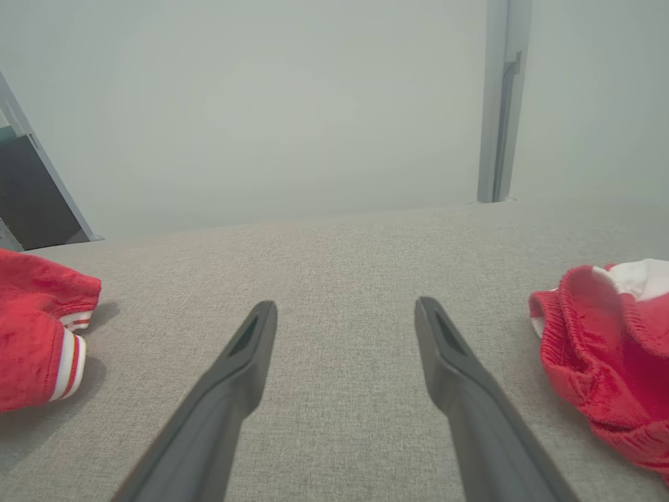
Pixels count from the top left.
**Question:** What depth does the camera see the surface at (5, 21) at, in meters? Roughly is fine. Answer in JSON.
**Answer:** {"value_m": 0.68}

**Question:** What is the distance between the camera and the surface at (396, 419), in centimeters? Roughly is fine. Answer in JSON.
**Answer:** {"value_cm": 19}

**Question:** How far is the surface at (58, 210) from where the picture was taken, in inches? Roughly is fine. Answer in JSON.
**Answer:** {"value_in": 65}

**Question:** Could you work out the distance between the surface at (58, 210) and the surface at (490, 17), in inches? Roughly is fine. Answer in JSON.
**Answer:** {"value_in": 75}

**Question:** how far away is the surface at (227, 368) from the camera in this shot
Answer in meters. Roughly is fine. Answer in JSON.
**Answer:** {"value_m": 0.08}

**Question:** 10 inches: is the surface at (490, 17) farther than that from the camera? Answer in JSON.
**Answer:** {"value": true}

